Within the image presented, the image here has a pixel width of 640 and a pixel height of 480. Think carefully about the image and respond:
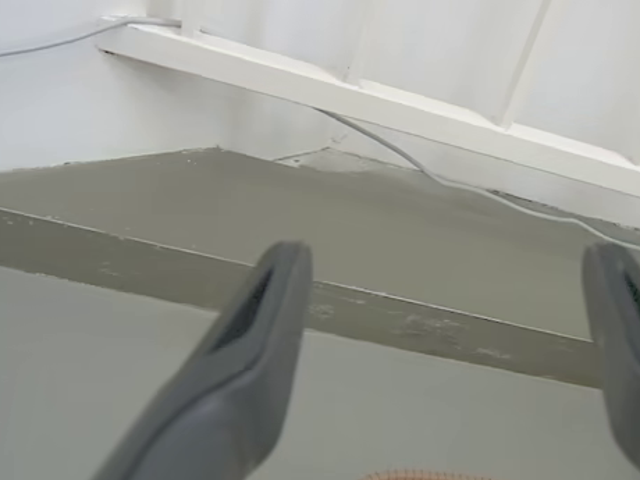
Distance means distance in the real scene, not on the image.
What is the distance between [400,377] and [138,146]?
1.468ft

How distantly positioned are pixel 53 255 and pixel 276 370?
75.8 centimetres

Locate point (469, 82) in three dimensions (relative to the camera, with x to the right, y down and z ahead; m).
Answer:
(0.234, -0.249, 1.037)

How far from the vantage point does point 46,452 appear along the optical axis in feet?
2.07

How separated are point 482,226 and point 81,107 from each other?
54.8cm

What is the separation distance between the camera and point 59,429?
655mm

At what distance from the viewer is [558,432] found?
0.77 metres

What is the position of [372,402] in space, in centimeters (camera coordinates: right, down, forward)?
(5.8, 17.9, 75.1)

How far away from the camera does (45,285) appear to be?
31.31 inches

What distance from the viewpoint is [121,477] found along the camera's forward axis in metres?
0.07

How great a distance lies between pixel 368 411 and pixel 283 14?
0.53 m

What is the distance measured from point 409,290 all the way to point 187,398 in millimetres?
741

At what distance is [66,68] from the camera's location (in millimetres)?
782

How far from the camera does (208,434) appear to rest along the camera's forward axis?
7.8cm

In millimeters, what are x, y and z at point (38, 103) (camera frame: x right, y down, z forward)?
(-307, -152, 789)

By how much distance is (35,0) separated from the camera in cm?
71.3

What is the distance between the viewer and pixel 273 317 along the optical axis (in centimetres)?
9.4

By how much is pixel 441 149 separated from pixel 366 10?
1.105 ft
